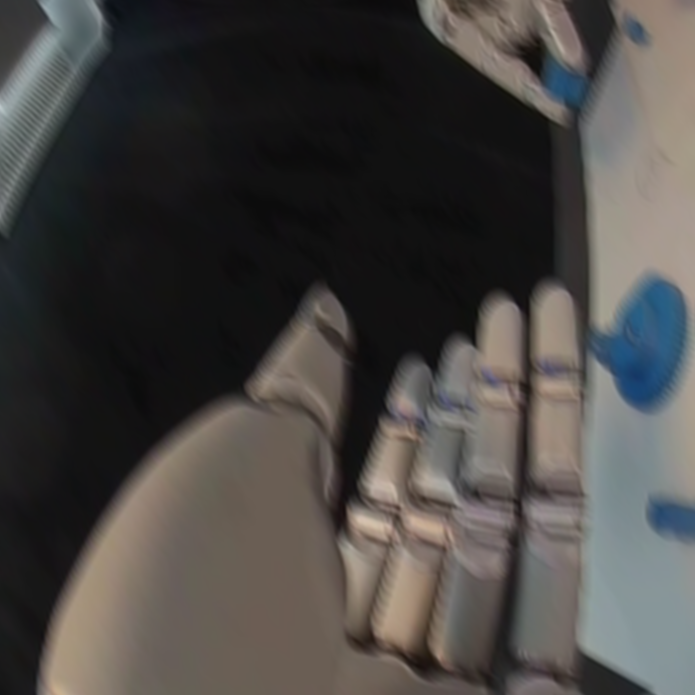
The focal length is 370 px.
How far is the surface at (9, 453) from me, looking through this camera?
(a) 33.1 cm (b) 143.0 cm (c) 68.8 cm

c

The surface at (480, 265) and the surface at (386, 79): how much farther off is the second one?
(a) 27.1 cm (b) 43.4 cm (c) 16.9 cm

c

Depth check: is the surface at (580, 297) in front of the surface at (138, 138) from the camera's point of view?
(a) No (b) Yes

b

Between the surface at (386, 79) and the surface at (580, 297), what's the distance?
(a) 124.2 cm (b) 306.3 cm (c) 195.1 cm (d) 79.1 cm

d

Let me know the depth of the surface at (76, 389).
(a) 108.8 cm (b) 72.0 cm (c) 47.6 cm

b

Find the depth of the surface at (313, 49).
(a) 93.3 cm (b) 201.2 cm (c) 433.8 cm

a

